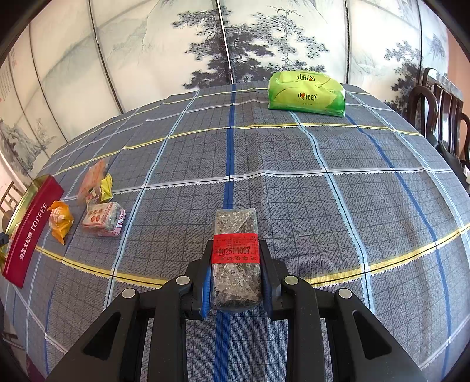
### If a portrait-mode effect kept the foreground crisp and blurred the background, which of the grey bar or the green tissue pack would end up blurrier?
The green tissue pack

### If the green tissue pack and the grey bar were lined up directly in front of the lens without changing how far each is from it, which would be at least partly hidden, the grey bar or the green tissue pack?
The green tissue pack

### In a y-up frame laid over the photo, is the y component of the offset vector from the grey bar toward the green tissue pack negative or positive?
Positive

